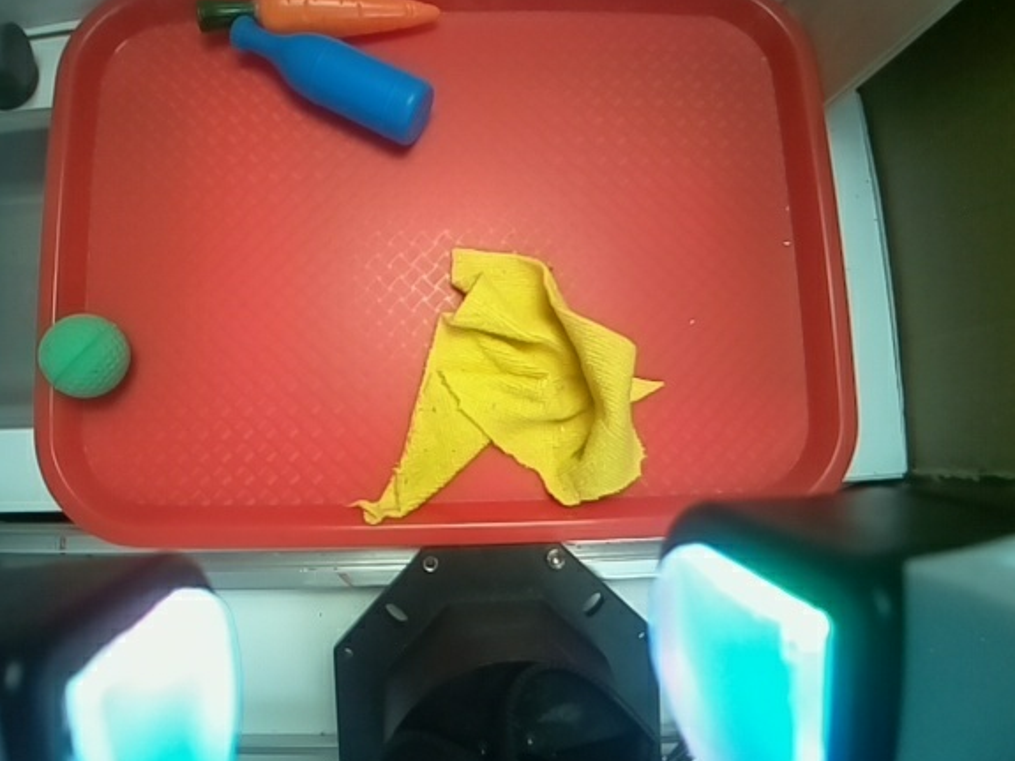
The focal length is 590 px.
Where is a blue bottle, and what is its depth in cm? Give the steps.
Position in the image: (346, 82)
Edge pixels: (315, 102), (343, 43)
Apparent size = sqrt((343 - 315)^2 + (102 - 43)^2) = 65 px
Physical size: about 3.1 cm
Distance from the camera = focal length * physical size / apparent size = 590 * 3.1 / 65 = 28.1 cm
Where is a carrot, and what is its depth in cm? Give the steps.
Position in the image: (288, 7)
Edge pixels: (198, 4), (438, 14)
Apparent size = sqrt((438 - 198)^2 + (14 - 4)^2) = 240 px
Physical size: about 12.4 cm
Distance from the camera = focal length * physical size / apparent size = 590 * 12.4 / 240 = 30.5 cm
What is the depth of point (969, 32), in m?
0.230
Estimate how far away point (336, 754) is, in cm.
27.7
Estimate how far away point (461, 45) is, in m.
0.307
